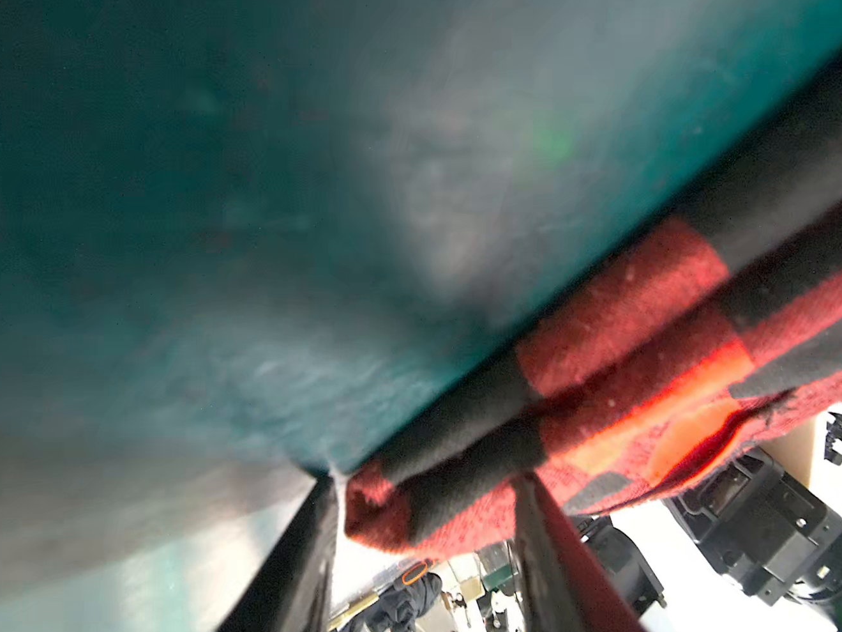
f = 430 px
Distance from the fingertips to the plaid cloth at (824, 307): 8.1cm.
